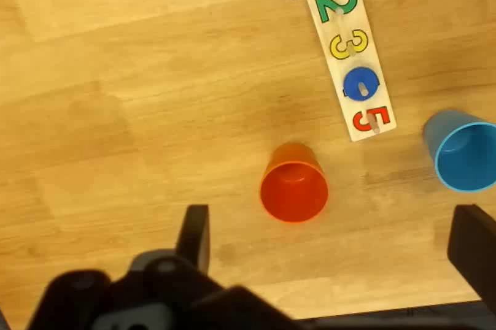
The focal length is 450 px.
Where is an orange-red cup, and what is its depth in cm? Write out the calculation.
Location: (294, 191)
Edges: (275, 149), (306, 221)
Size in the image = √((306 − 275)² + (221 − 149)²) = 78 px
Real size ≈ 9.2 cm
Distance from the camera = focal length × real size / size in the image = 450 × 9.2 / 78 = 53.1 cm
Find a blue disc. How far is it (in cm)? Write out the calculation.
Location: (361, 83)
Edges: (352, 100), (368, 68)
Size in the image = √((368 − 352)² + (100 − 68)²) = 36 px
Real size ≈ 3.9 cm
Distance from the camera = focal length × real size / size in the image = 450 × 3.9 / 36 = 48.8 cm
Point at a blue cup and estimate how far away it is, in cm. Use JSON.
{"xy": [473, 156], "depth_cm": 51.0}
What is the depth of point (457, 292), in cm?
62.1
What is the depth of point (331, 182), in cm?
56.8
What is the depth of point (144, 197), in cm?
59.9
